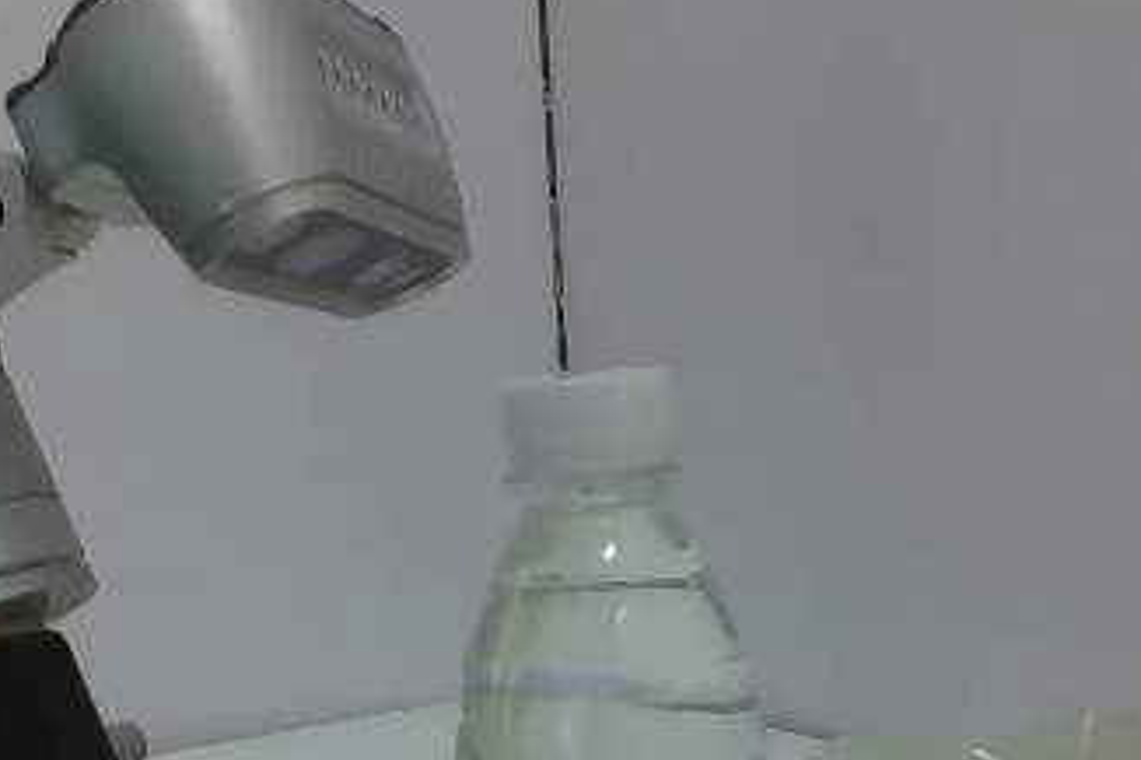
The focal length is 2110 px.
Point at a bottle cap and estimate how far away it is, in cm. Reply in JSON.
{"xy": [575, 429], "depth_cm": 39.1}
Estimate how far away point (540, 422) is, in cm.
39.2
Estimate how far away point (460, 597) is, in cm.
101.1
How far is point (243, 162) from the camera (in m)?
0.303
